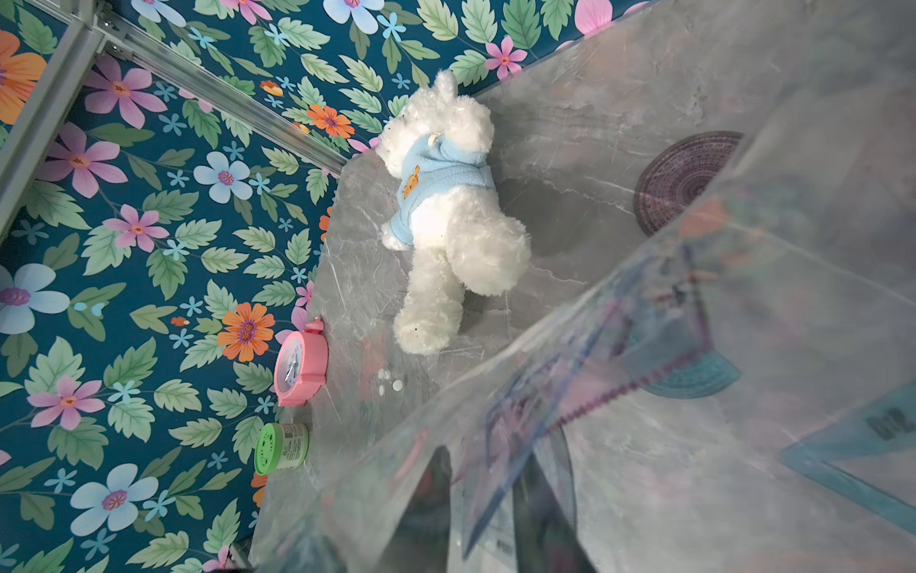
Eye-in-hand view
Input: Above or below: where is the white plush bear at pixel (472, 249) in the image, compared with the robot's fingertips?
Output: above
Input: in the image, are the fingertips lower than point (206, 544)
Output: no
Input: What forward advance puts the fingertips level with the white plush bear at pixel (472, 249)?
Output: 6.5in
